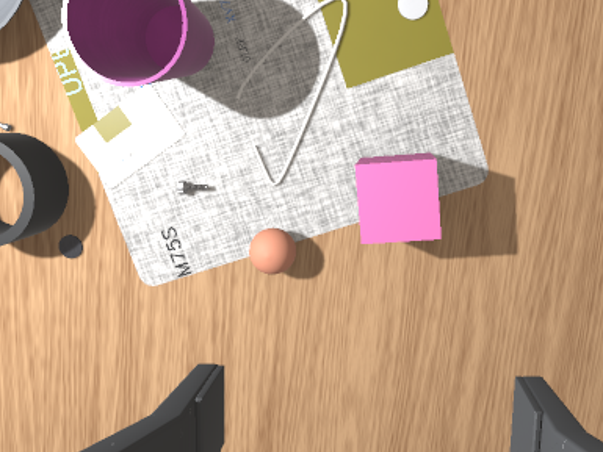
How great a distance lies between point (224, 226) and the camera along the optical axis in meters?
0.505

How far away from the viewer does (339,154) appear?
0.474 m

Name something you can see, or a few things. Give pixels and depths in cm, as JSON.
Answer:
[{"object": "ball", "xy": [273, 251], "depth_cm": 46.1}, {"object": "block", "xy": [398, 197], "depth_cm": 40.5}, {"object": "bolt", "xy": [187, 186], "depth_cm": 49.5}, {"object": "coin", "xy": [412, 3], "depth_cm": 43.7}, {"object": "card", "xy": [130, 136], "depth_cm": 50.2}, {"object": "cup", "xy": [133, 24], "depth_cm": 46.0}]

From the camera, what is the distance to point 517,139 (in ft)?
1.463

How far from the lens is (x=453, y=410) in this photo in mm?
504

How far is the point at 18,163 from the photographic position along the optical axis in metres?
0.473

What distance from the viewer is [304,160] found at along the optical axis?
0.480m

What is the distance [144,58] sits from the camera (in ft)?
1.543

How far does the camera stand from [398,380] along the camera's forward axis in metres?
0.507
